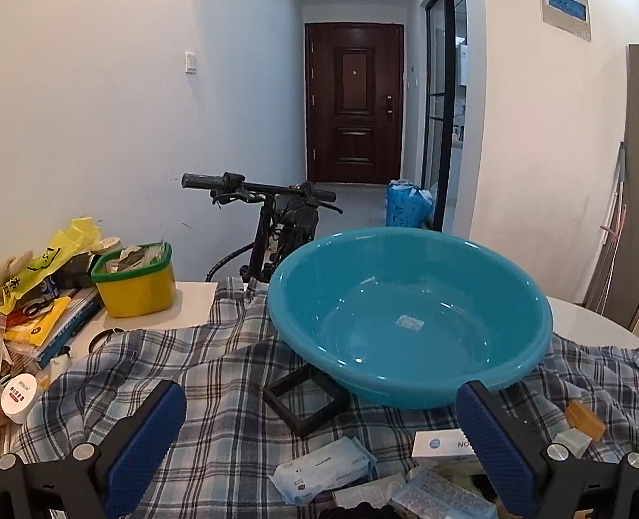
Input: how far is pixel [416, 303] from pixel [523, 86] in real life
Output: 54.7 inches
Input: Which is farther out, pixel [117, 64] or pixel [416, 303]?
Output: pixel [117, 64]
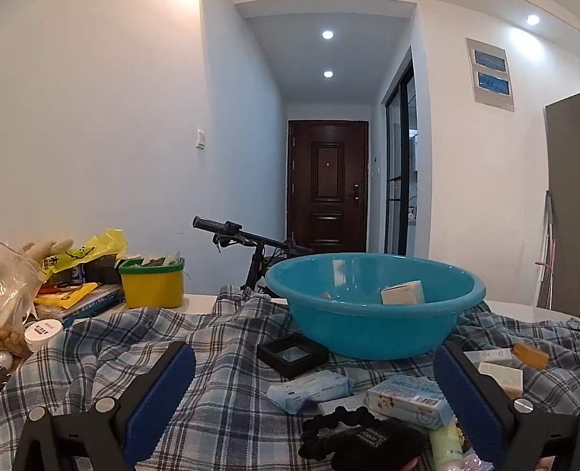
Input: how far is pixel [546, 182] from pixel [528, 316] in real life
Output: 64.4 inches
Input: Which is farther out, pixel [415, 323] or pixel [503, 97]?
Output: pixel [503, 97]
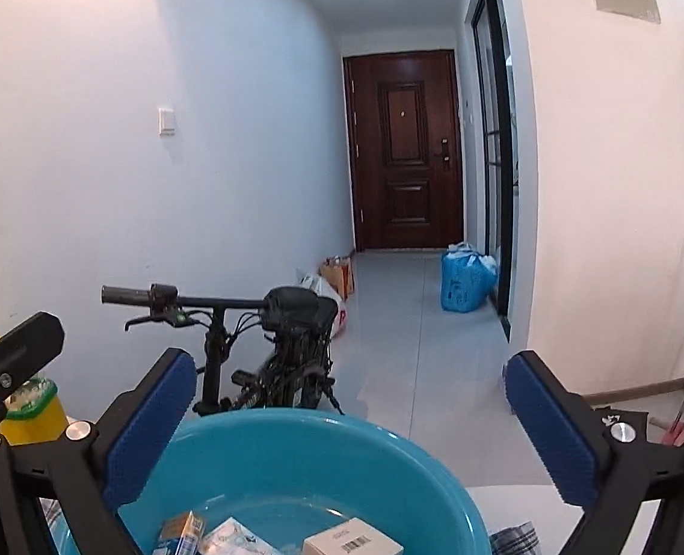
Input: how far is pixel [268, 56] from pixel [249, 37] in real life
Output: 9.2 inches
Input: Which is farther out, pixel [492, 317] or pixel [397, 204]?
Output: pixel [397, 204]
